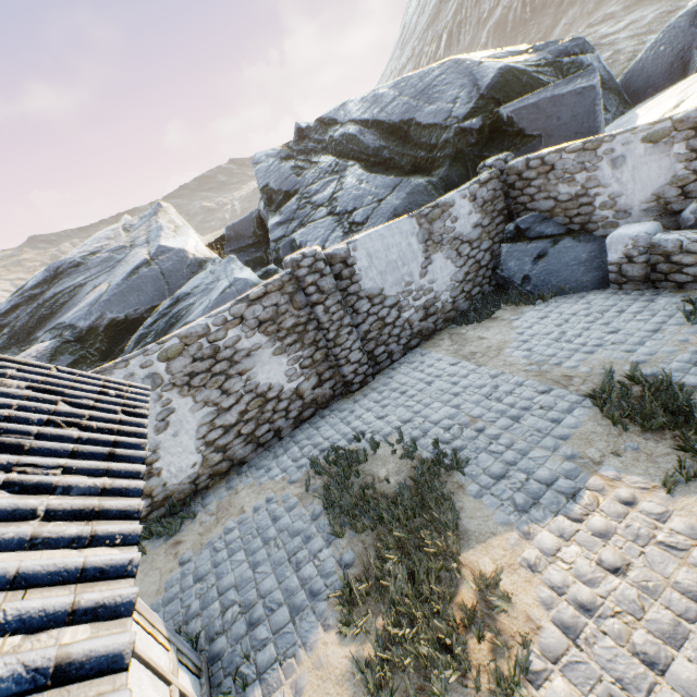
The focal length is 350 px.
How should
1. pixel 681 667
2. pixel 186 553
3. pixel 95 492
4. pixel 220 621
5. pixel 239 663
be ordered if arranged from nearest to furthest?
pixel 95 492 → pixel 681 667 → pixel 239 663 → pixel 220 621 → pixel 186 553

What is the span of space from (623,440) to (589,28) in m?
57.6

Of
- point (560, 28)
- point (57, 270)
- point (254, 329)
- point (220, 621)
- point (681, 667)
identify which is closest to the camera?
point (681, 667)

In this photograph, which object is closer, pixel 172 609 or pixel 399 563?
pixel 399 563

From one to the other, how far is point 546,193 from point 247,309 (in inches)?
296

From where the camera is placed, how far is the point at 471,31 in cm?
6588

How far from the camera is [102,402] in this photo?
2.85m

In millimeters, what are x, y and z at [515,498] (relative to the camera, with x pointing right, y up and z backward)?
(2046, -1833, -4266)

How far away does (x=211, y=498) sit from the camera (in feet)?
21.5

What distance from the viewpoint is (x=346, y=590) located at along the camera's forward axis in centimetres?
395

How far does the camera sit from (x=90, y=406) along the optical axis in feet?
8.75

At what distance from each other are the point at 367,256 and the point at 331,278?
3.41 feet

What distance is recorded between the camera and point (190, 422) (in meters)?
6.46

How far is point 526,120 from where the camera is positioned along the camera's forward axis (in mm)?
9961

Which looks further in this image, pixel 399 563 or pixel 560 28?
pixel 560 28

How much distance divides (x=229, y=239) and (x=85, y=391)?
17.0 metres

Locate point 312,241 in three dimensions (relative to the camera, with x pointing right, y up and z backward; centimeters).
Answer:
(-121, 357, -1159)

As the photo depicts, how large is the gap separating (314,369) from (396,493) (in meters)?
3.37

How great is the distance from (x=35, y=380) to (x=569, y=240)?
32.6ft

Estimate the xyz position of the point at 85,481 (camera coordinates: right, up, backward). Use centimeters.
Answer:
(-135, -69, -179)

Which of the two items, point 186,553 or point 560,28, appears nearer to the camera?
point 186,553

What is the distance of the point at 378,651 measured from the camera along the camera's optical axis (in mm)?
3344

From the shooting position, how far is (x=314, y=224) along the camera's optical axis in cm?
1198
